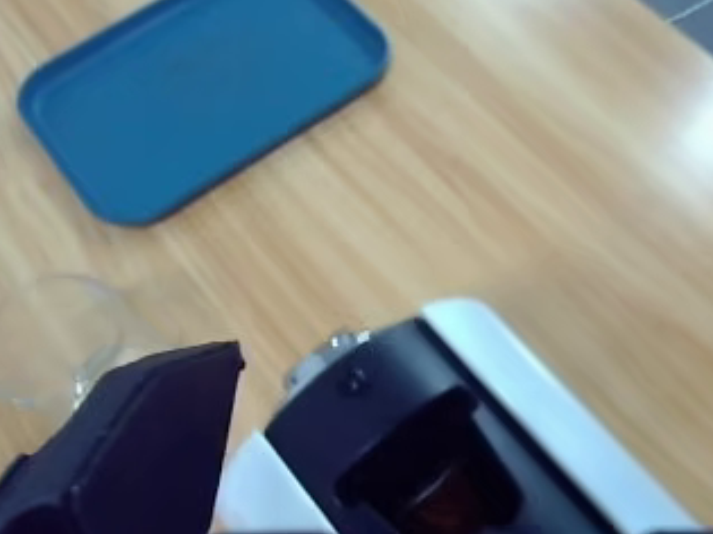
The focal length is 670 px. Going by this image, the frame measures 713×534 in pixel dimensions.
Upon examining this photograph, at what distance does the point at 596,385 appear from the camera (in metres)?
0.37

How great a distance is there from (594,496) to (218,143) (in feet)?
1.37

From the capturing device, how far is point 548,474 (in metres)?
0.15

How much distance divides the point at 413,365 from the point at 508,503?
42 millimetres

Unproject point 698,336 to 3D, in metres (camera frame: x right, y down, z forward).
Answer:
(0.204, 0.039, 0.376)

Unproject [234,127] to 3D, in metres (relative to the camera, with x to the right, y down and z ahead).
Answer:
(-0.083, -0.095, 0.520)

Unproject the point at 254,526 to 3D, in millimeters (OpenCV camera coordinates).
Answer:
(-25, 63, 163)

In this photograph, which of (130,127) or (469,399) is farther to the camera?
(130,127)

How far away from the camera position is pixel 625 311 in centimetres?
39.3

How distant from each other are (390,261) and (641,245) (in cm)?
16.2

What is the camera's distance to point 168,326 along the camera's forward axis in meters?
0.45

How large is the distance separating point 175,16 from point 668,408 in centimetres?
47.0

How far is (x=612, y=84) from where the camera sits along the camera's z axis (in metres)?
0.48

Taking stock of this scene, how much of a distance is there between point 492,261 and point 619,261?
8.1 cm

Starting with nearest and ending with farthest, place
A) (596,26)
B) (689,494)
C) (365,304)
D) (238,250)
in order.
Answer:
(689,494) → (365,304) → (238,250) → (596,26)

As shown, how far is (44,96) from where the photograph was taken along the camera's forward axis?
1.852 ft

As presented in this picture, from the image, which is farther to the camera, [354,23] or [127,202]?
[354,23]

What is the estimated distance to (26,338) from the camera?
1.521 ft

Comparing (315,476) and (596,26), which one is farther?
(596,26)

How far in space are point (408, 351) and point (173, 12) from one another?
19.25 inches

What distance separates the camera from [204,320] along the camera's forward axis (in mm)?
447

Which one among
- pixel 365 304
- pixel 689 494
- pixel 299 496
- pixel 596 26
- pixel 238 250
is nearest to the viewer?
pixel 299 496

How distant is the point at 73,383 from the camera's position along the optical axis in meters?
0.44
